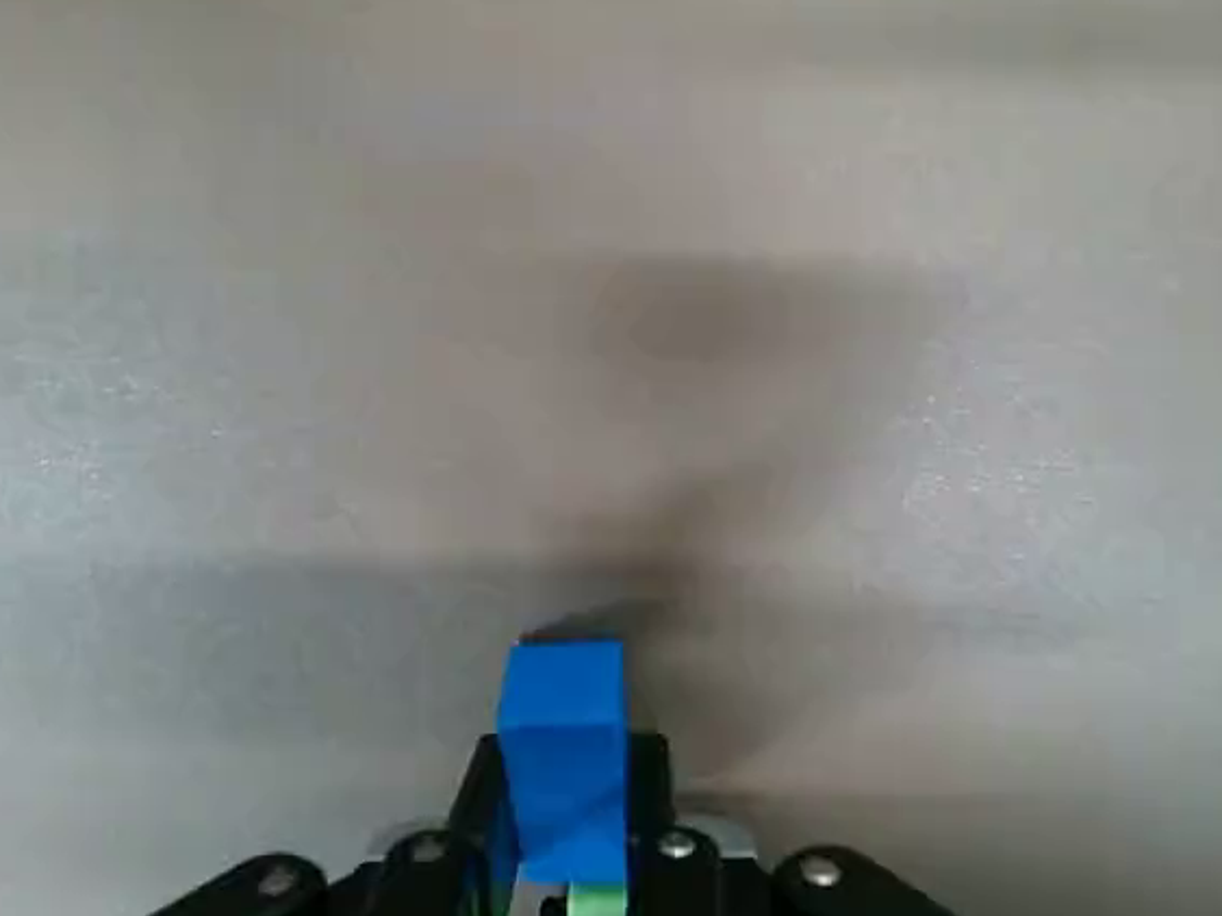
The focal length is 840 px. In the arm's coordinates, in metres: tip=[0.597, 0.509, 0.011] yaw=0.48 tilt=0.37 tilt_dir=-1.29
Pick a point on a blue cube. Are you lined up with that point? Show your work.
Blue cube: pixel (565, 745)
Going straight down, the gripper lands at: (579, 771)
Error right in the image ~ 0.002 m
Error up in the image ~ 0.028 m
Image right, in the arm's axes = (cos(yaw), sin(yaw)) = (cos(0.48), sin(0.48)) = (0.887, 0.462)
Image up, in the arm's axes = (-sin(yaw), cos(yaw)) = (-0.462, 0.887)
Move = error right * image right + error up * image up = 0.002 * (0.887, 0.462) + 0.028 * (-0.462, 0.887) = (-0.011, 0.026) m
Goal = tip + move = (0.597, 0.509) + (-0.011, 0.026) = (0.586, 0.535) m
Length of the move = sqrt((-0.011)**2 + 0.026**2) = 0.028 m
Lined up (within 0.02 m)? 0.028 >= 0.02, so no
